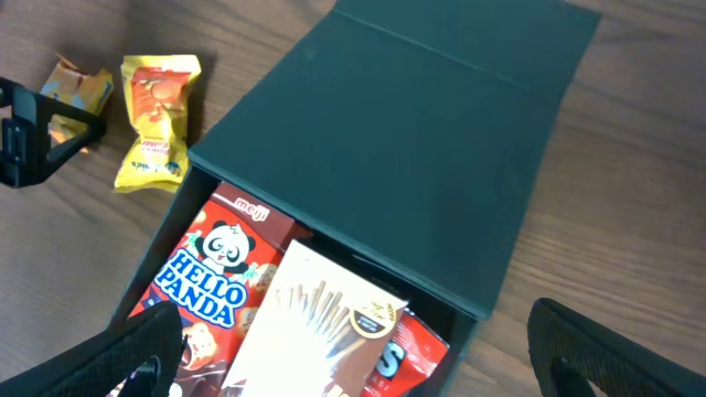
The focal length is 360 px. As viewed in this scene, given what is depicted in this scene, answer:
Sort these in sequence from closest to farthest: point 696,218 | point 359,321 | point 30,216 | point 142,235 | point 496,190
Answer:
1. point 359,321
2. point 496,190
3. point 696,218
4. point 142,235
5. point 30,216

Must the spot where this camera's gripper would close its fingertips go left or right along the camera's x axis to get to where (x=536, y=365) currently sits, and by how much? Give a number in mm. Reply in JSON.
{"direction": "right", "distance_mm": 47}

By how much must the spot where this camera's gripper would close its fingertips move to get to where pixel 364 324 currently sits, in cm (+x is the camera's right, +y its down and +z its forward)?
(0.8, 3.7, 10.5)

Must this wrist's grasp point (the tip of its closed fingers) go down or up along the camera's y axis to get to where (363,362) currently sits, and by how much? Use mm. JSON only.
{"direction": "down", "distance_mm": 57}

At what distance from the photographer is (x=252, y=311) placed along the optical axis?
0.217m

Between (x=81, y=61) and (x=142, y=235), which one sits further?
(x=81, y=61)

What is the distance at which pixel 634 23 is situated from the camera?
0.881 feet

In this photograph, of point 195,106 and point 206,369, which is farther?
point 195,106

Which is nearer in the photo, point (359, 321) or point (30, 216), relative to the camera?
point (359, 321)

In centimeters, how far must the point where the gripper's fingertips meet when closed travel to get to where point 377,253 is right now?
10.7

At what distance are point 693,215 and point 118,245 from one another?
450 mm

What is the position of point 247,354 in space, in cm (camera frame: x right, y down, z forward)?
(-6.1, 9.4, 21.3)

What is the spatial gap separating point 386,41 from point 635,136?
200 mm

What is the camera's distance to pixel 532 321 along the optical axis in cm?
9.2

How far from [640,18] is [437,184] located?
213 millimetres

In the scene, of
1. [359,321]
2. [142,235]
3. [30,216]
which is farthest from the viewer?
[30,216]

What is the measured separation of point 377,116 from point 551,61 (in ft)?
0.481

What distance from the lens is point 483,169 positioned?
232mm

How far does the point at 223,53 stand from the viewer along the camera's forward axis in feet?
1.047

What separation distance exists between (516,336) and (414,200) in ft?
0.440

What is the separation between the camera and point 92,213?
0.321 metres

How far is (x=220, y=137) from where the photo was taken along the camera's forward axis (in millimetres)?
230

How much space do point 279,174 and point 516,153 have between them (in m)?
0.157

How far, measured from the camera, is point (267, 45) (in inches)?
12.34

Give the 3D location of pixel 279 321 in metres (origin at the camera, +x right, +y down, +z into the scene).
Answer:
(-0.041, 0.074, 0.211)

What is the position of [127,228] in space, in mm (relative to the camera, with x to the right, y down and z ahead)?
(-196, 28, 314)

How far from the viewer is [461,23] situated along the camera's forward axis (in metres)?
0.289
